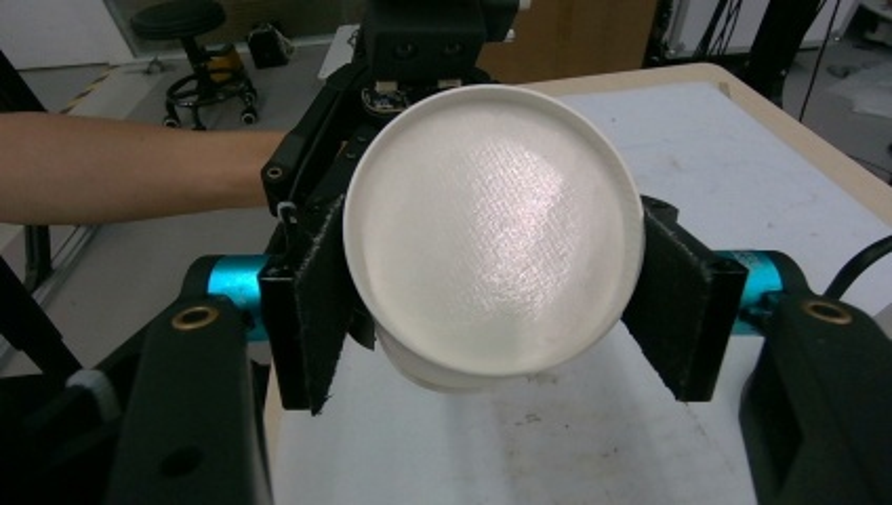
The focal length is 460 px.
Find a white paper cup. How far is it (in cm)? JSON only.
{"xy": [493, 232], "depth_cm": 9.9}
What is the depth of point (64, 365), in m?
0.60
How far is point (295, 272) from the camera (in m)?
0.07
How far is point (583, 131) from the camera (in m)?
0.10
